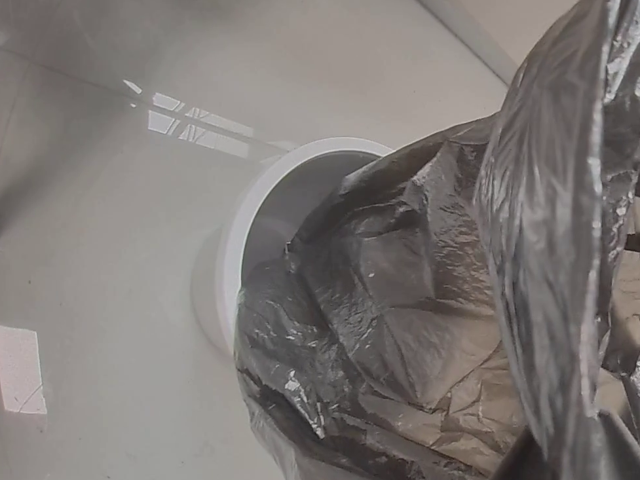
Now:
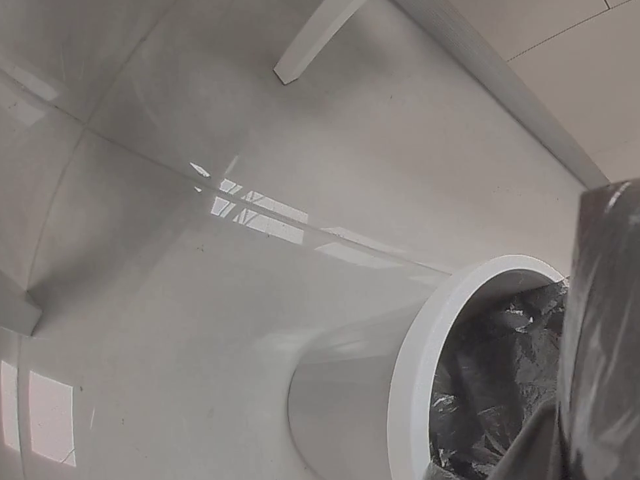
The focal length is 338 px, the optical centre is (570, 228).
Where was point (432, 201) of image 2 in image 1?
[338, 102]
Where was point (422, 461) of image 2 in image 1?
[236, 295]
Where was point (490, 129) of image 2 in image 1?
[412, 34]
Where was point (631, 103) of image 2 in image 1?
[558, 13]
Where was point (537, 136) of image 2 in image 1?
[466, 43]
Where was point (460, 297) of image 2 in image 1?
[285, 168]
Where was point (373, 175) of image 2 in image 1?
[278, 78]
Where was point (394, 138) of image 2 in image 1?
[302, 42]
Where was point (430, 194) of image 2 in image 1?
[337, 95]
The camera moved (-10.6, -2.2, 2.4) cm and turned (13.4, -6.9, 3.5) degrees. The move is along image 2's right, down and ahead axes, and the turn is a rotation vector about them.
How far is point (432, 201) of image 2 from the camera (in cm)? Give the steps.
Match in image 1: (338, 102)
Lens distortion: too large to triangulate
Depth ~ 51.9 cm
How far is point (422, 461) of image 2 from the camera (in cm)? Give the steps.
Match in image 1: (236, 295)
Lens distortion: too large to triangulate
Depth ~ 12.9 cm
